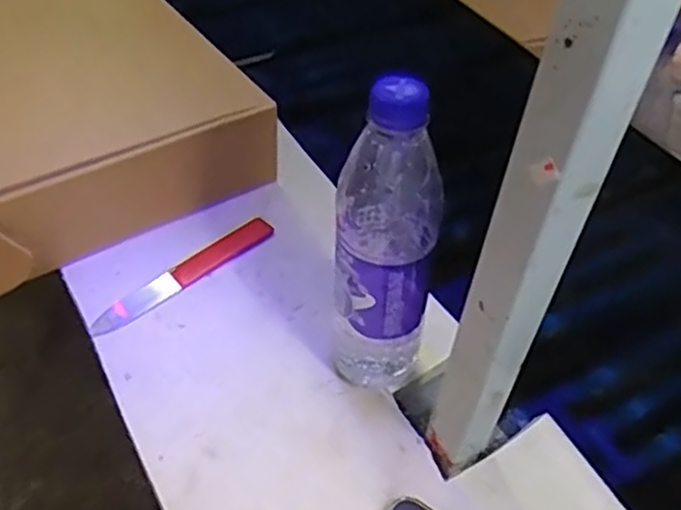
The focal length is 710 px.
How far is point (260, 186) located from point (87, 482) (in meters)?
0.779

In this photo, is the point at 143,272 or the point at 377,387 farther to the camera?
the point at 143,272

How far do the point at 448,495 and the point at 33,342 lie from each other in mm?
1092

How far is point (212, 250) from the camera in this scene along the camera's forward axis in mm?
587

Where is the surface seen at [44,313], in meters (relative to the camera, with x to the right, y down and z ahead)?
(-0.572, 0.113, 1.370)

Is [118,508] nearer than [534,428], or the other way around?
[534,428]

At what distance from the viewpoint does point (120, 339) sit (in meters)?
0.527

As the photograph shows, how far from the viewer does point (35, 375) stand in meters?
1.297

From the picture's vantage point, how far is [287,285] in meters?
0.567

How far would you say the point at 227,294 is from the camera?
56.1 centimetres

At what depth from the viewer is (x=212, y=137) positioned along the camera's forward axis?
1.884ft

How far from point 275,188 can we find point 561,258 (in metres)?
0.357

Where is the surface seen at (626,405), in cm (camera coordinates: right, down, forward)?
(24.3, 12.8, 60.1)

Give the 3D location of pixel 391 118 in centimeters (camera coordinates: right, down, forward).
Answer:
(2.7, -7.2, 37.0)

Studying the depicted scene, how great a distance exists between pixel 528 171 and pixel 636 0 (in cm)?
8.4

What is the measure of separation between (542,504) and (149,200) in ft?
1.224

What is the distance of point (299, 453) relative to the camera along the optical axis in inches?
18.43

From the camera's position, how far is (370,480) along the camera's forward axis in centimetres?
45.5

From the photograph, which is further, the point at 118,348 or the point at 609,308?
the point at 609,308

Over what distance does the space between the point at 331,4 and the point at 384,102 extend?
77.9 cm

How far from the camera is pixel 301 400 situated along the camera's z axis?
19.49 inches

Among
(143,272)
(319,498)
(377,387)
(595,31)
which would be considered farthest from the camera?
(143,272)

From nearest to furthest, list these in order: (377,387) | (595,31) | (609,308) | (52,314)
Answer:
(595,31) < (377,387) < (609,308) < (52,314)
